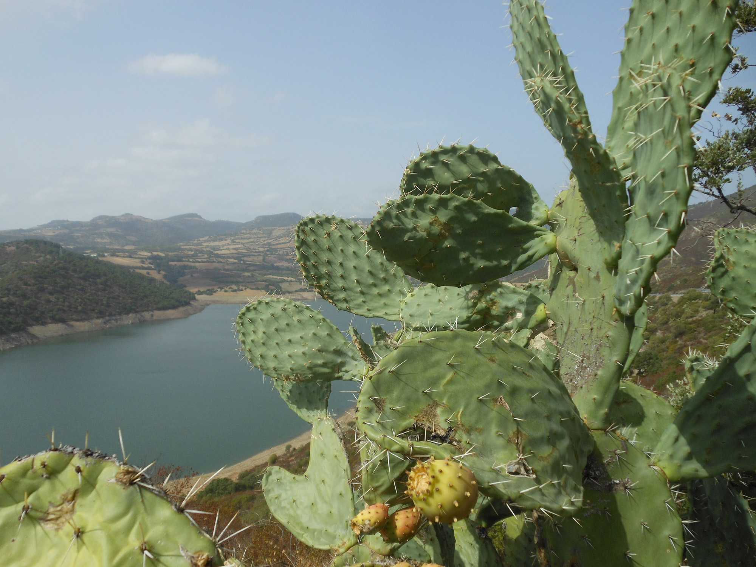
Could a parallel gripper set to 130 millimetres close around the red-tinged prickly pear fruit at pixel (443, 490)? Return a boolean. true
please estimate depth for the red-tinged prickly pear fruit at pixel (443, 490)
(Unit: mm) 485
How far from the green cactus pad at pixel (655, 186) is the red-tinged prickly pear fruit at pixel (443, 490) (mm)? 363
